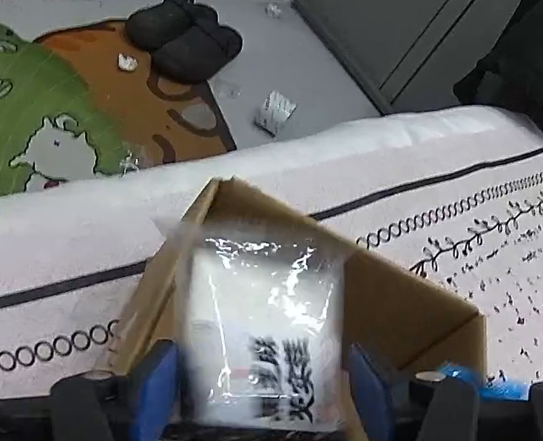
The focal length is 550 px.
- deeper object, point [45, 225] vs point [201, 12]: point [201, 12]
- camera range to point [58, 154] (metres): 0.871
- measured distance point [92, 410] to point [58, 154] (metres): 0.863
- Euclidean distance point [201, 12] to the open cardboard box at [429, 311] (metres): 1.108
- which farther point [468, 307] or point [150, 123]: point [150, 123]
- the open cardboard box at [429, 311]-to-point [282, 55] depth gap (metres): 1.117
